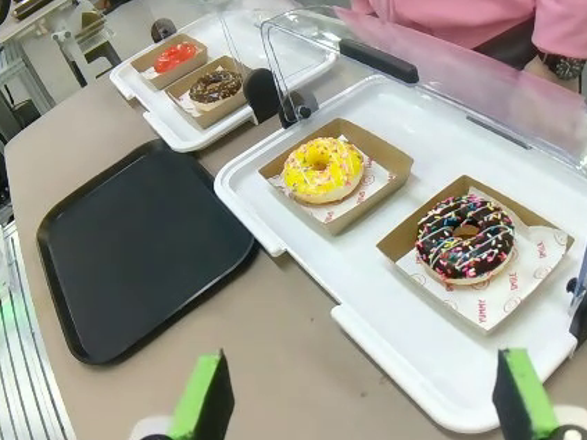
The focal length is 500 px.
**Question:** Please tell me the depth of the black tray at x=142, y=246 as seen from the camera. Use cm. Answer in JSON.
**Answer:** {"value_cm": 62.1}

**Question:** Checking: how far is the surface at x=271, y=317 from my camera right now, in cm? Answer in JSON.
**Answer:** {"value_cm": 48.6}

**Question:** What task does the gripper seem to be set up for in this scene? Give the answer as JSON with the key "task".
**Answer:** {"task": "picking up boxed donuts, probably to place them on the empty tray"}

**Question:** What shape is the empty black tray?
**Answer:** It is a rectangle with rounded corners.

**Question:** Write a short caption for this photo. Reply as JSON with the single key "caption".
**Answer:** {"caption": "Decorated donuts in cardboard trays on a tabletop, seen from a robotic gripper's camera"}

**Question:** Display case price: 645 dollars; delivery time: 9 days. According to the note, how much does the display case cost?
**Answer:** 645 dollars

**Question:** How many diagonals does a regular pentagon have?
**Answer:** A regular pentagon has five diagonals.

